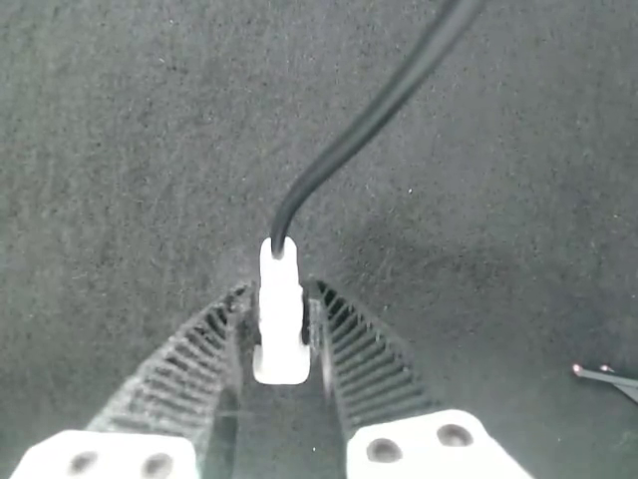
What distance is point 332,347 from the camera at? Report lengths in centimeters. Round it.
10 cm
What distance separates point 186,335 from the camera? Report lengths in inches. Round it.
4 in
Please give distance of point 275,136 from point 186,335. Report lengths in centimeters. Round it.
9 cm
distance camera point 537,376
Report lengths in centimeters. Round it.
17 cm
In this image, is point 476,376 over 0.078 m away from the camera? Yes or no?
yes
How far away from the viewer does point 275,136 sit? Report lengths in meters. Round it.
0.17 m
